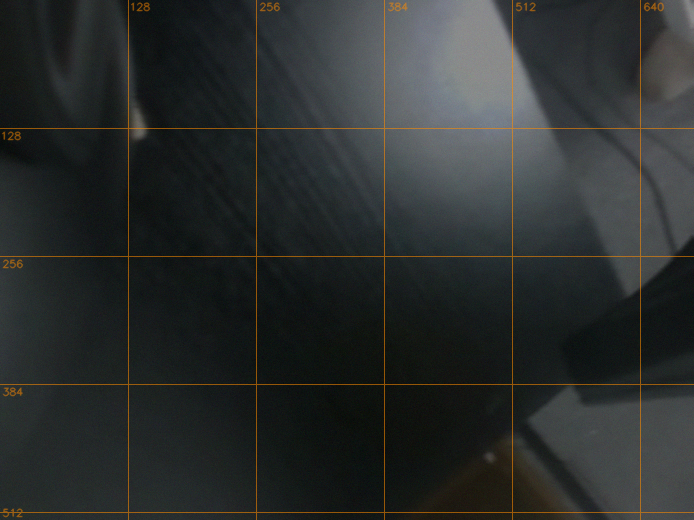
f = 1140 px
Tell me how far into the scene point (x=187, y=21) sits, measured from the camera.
In this image, the depth of point (x=187, y=21) is roughly 42.4 centimeters.
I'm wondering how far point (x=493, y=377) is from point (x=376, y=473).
The distance of point (x=376, y=473) from point (x=493, y=377) is about 9.4 centimeters.
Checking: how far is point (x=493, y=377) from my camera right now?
From where the picture was taken, point (x=493, y=377) is about 69.2 centimeters away.
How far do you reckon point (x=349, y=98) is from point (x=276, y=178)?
The Euclidean distance from point (x=349, y=98) to point (x=276, y=178) measures 4.7 centimeters.
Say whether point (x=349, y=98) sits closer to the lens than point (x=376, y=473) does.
yes
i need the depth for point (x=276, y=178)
The image puts point (x=276, y=178) at a depth of 49.6 centimeters.
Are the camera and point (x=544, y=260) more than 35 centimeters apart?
yes
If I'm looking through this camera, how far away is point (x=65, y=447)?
Along the camera's viewing axis, point (x=65, y=447) is 54.6 centimeters out.
